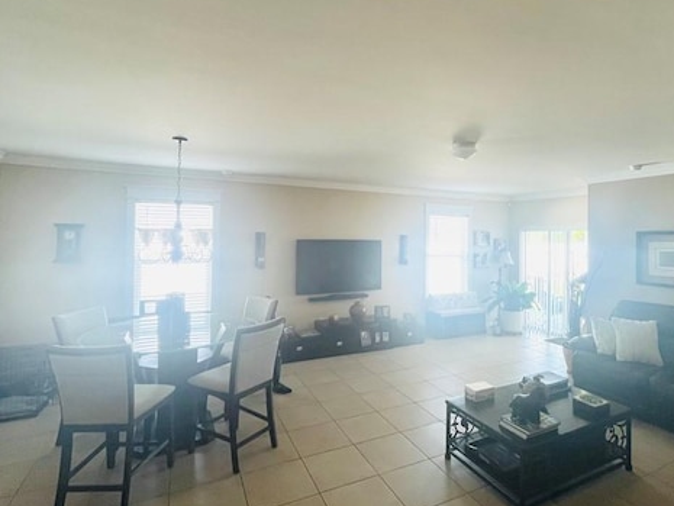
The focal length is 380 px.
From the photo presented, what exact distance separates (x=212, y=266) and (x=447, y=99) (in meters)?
4.12

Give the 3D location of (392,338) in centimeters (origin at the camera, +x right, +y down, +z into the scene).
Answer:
(91, 134, 606)

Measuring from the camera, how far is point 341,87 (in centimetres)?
223

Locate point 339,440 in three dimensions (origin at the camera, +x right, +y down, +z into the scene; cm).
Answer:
(5, 159, 337)

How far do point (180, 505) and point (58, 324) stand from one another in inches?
78.4

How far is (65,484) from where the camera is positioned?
8.52 feet

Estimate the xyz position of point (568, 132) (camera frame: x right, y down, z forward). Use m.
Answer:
(1.92, -0.99, 2.89)

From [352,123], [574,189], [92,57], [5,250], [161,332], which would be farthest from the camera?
[574,189]

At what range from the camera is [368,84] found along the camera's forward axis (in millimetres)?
2166

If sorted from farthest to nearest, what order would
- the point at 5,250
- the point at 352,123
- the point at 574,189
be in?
the point at 574,189 → the point at 5,250 → the point at 352,123

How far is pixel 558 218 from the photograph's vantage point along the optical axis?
6.31 m

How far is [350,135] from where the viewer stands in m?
3.26

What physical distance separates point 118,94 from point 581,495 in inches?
158

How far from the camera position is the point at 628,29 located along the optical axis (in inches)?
56.1

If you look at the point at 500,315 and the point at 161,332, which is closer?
the point at 161,332

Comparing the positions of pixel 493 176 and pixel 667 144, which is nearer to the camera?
pixel 667 144

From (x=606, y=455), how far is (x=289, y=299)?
4281mm

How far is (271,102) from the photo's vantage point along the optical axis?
100 inches

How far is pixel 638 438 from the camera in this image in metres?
3.08

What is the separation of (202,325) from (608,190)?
18.0 ft

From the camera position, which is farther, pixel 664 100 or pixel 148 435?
pixel 148 435

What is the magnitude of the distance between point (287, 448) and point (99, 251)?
342 cm

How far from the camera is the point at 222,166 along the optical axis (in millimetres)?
4895
